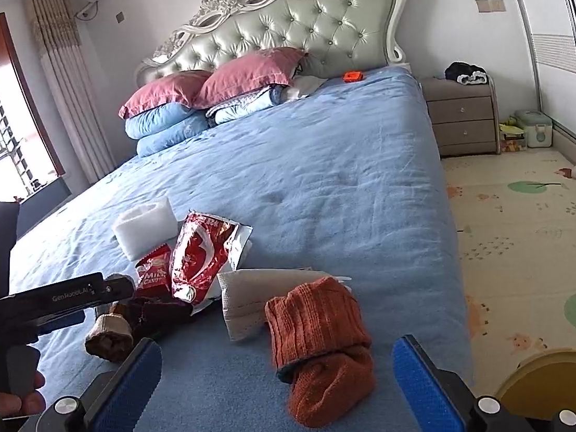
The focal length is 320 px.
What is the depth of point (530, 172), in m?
1.16
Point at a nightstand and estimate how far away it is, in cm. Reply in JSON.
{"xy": [462, 112], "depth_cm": 136.0}
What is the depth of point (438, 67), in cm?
153.8
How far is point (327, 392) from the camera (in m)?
0.14
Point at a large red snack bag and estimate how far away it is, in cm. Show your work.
Pixel: (211, 243)
Endpoints: (189, 302), (220, 217)
Size in pixels = sqrt((220 - 189)^2 + (302 - 217)^2) = 90 px
Actual size: about 7.2 cm
Distance from the camera = focal length * actual size / size in pixels = 320 * 7.2 / 90 = 25.6 cm
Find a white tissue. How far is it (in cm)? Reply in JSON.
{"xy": [147, 225], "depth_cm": 41.3}
